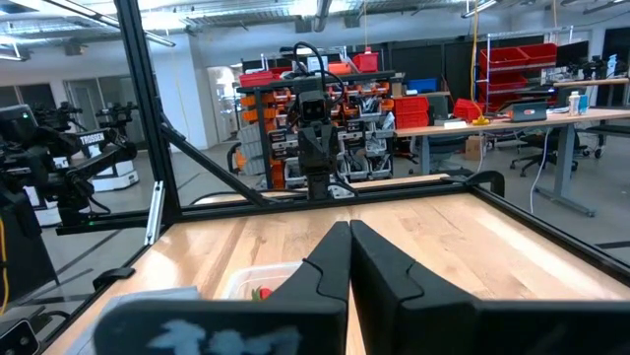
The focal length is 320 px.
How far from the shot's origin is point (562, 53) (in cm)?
326.4

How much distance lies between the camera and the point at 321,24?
4329mm

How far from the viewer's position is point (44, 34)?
426.5 centimetres

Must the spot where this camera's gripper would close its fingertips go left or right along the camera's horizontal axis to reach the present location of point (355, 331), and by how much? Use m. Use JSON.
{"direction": "right", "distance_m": 0.032}

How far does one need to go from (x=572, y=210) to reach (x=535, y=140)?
912 mm

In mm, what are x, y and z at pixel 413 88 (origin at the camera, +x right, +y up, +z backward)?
(1065, 992, -3539)

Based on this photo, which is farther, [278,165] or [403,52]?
[403,52]

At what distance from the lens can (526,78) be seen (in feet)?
11.251

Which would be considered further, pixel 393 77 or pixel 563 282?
pixel 393 77

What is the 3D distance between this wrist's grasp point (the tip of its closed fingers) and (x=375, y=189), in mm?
674

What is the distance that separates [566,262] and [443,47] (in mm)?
3560

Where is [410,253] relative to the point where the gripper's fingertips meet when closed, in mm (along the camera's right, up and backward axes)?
(135, -99, -390)

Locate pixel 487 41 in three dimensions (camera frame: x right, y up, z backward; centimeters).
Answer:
(179.8, 143.7, -336.7)

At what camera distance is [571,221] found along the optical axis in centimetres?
205.5

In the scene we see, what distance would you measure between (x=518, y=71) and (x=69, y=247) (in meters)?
4.573

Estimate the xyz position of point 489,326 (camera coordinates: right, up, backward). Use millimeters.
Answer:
(19, -16, -35)

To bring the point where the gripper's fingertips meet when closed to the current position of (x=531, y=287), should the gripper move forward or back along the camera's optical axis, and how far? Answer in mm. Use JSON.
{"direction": "forward", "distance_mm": 283}

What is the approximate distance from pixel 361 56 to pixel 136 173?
294.1cm

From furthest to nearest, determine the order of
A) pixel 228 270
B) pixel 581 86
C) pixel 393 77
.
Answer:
pixel 581 86, pixel 393 77, pixel 228 270

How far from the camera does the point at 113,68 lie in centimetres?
437.7

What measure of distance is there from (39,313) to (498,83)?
3.987 metres

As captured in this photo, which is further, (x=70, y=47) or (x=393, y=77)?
(x=70, y=47)

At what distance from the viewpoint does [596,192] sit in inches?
97.18

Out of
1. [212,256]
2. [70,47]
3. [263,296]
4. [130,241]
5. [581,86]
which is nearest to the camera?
[263,296]

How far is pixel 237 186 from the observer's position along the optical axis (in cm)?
72.4

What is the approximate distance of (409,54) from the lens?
3.534 meters

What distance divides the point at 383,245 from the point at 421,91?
3743 mm
